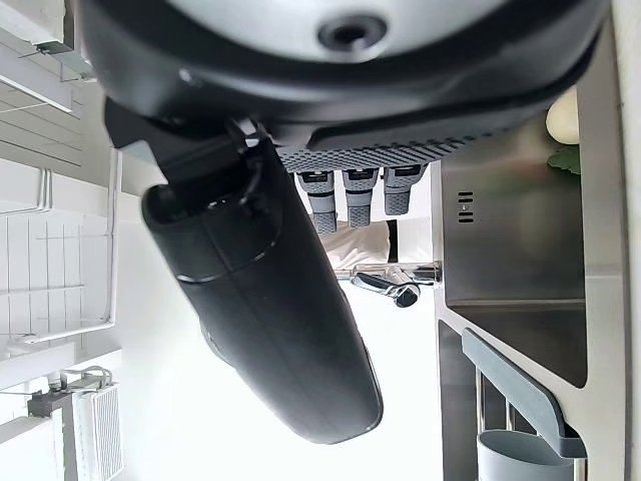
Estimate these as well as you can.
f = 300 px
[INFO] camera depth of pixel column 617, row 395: 14 cm.
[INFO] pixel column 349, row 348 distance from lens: 7 cm.
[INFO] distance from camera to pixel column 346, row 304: 7 cm.
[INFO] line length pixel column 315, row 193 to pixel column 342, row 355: 9 cm.
